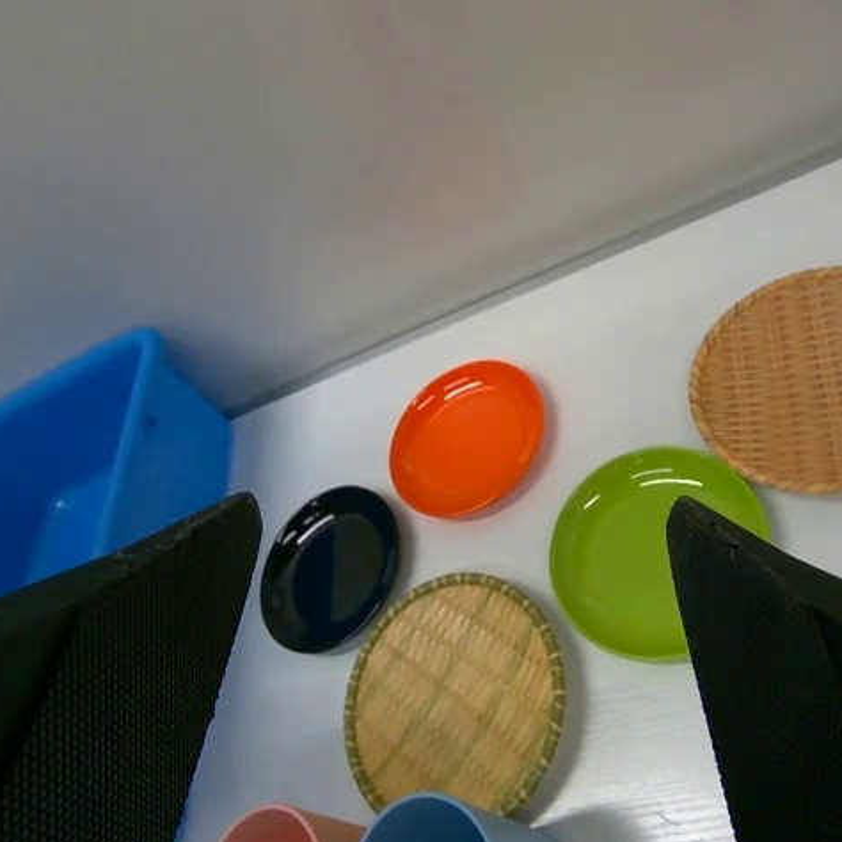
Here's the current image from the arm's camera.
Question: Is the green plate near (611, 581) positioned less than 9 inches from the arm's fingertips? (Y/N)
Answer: N

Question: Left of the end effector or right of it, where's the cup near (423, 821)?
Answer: Left

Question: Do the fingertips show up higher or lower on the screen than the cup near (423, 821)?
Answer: Higher

